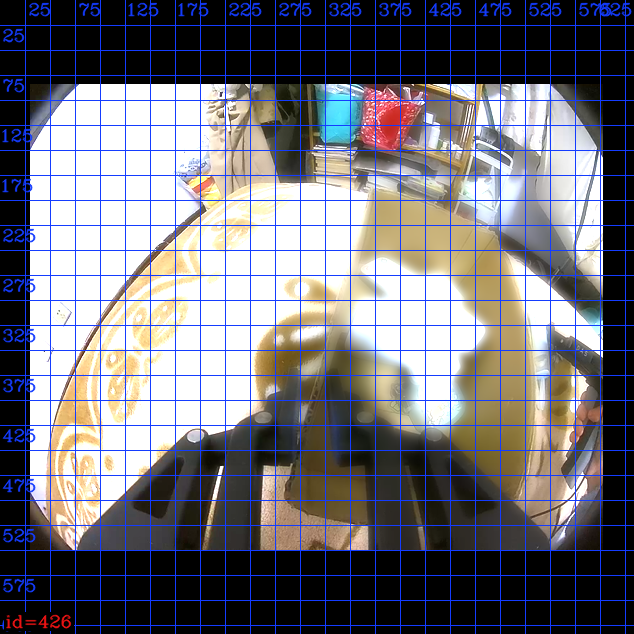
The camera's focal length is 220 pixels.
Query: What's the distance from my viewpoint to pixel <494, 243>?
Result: Maybe 15.5cm.
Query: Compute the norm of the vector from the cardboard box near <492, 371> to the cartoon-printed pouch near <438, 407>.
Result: They're about 5.6cm apart.
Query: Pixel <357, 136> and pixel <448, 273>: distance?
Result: It comes to 83.2cm.
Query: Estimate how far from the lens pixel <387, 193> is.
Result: Maybe 17.7cm.
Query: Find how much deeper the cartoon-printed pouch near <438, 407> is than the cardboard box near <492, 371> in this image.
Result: It's 2.2cm deeper.
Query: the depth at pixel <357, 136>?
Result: The camera is 67.2cm from pixel <357, 136>.
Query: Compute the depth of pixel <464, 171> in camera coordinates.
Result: Approximately 59.4cm.
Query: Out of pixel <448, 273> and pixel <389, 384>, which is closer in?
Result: pixel <389, 384>
